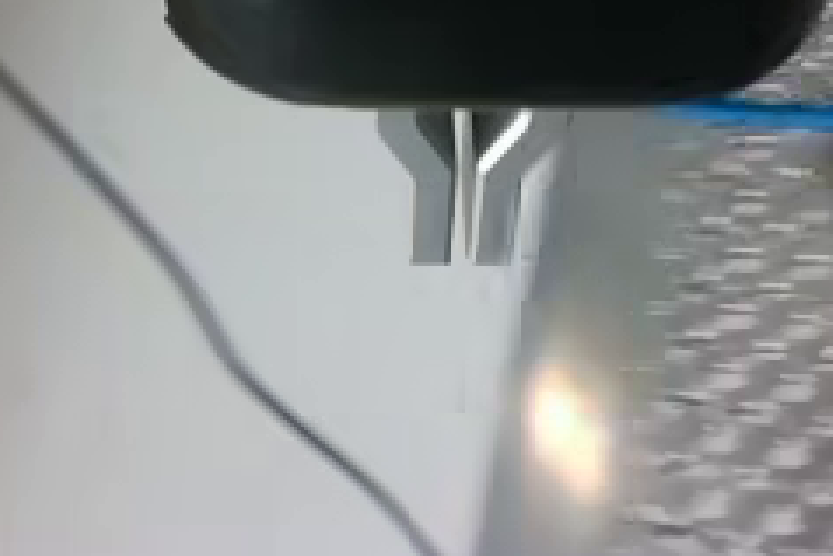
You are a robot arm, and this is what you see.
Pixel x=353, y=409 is 0cm above the tabletop.
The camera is 35cm above the tabletop.
